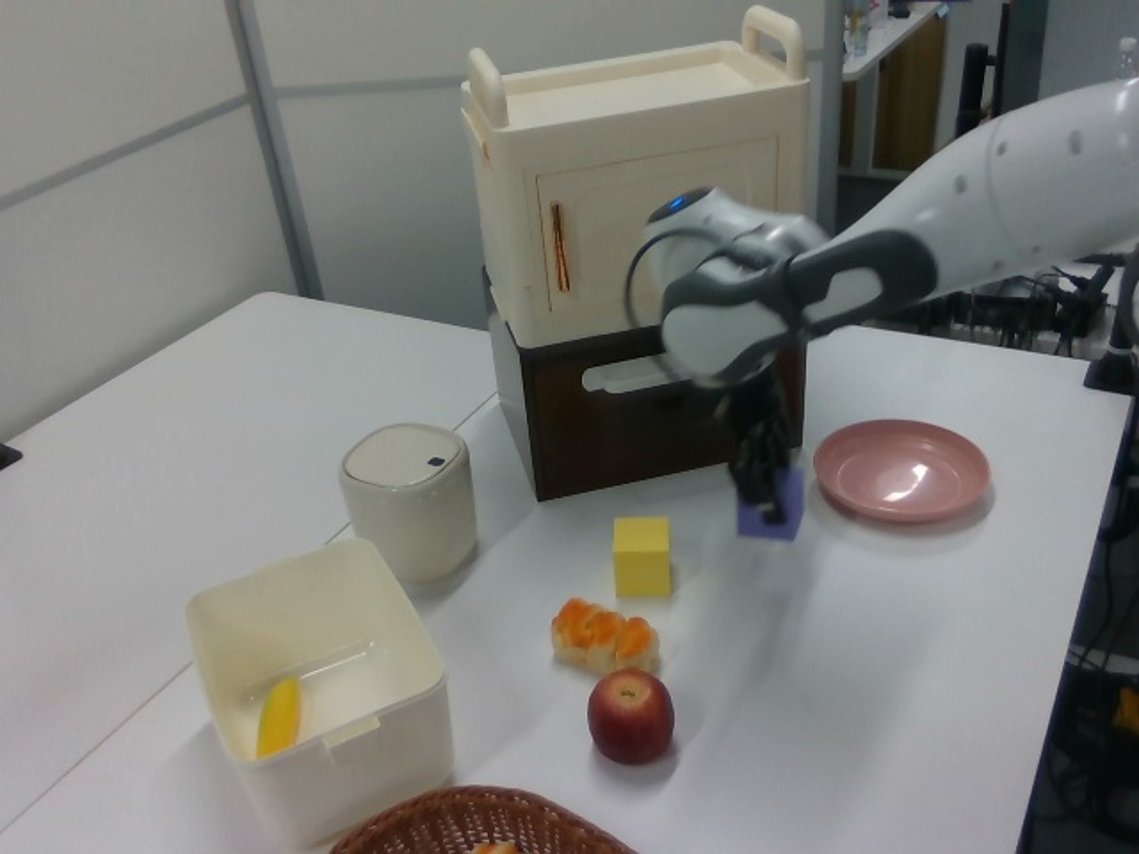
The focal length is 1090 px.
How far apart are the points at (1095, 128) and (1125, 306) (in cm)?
11.5
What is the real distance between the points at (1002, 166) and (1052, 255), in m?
0.07
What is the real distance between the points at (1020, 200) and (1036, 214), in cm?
1.4
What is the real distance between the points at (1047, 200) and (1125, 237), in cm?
5.7
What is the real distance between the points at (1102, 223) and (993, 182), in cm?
7.2
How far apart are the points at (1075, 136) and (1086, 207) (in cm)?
4.4
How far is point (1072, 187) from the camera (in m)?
0.68
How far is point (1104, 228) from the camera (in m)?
0.69
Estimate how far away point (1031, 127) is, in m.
0.70
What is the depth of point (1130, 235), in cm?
69.3
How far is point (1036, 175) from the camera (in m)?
0.69
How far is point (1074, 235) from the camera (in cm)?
69.9
